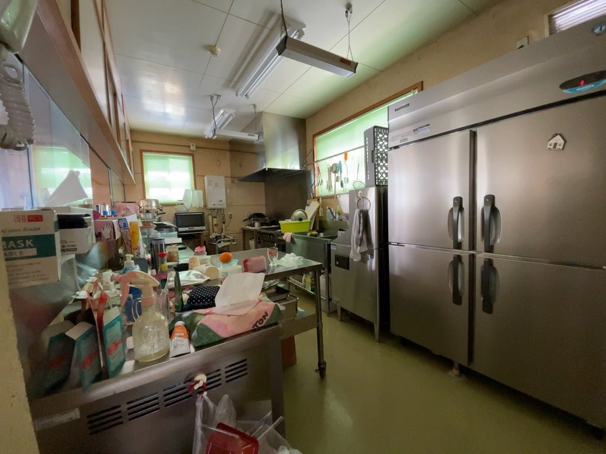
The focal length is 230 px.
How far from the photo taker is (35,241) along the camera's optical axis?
458 mm

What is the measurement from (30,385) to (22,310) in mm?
185

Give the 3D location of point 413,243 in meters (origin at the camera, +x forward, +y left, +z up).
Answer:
(1.84, -0.89, -0.13)

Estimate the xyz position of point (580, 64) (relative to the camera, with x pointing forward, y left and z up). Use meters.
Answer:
(1.09, -1.32, 0.77)

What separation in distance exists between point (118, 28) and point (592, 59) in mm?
3070

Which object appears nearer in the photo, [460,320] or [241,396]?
[241,396]

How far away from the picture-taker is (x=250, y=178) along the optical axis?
4473 millimetres

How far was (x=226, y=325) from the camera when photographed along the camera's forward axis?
73cm

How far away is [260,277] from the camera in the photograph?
2.85 ft

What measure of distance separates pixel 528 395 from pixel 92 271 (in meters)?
2.68

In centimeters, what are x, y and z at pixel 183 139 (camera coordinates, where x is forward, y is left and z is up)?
(444, 232, 169)

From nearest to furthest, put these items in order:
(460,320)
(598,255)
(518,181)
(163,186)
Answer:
(598,255), (518,181), (460,320), (163,186)

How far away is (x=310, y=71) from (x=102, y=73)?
204 centimetres

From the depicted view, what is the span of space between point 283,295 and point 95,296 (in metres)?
0.92

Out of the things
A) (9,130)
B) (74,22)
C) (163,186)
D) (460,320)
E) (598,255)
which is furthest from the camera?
(163,186)

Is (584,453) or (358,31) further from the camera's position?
(358,31)

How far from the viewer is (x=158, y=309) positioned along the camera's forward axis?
810mm

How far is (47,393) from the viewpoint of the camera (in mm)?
528

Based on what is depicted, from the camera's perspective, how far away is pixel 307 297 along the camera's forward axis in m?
3.29

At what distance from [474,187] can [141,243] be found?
212 centimetres

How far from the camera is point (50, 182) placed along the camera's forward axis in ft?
3.18

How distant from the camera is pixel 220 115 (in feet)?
10.5

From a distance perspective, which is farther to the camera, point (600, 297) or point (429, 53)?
point (429, 53)
